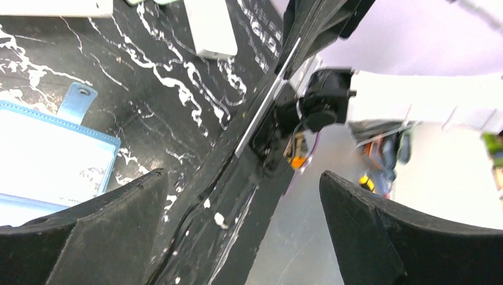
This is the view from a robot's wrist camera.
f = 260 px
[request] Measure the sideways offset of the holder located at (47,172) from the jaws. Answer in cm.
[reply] 17.4 to the left
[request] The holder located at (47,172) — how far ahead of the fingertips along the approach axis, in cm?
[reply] 4.3
